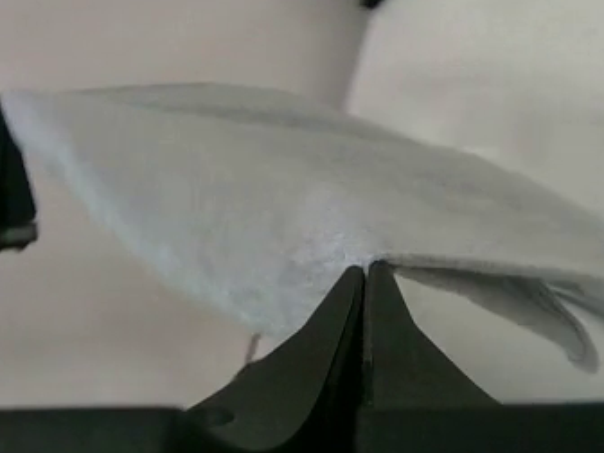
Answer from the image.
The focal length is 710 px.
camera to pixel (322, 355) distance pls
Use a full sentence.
Seen from the camera, pixel (322, 355) lies at a depth of 98 millimeters.
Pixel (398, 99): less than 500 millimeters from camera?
no
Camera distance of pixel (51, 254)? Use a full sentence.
By my estimate, pixel (51, 254) is 825 millimeters from the camera.
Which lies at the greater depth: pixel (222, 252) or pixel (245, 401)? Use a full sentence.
Of pixel (222, 252) and pixel (245, 401), the more distant from the viewpoint is pixel (222, 252).
